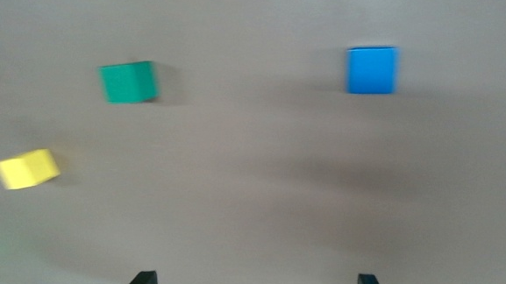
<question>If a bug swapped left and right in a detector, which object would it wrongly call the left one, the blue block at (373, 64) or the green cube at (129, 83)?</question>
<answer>the blue block</answer>
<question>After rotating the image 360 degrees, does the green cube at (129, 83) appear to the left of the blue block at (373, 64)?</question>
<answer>yes</answer>
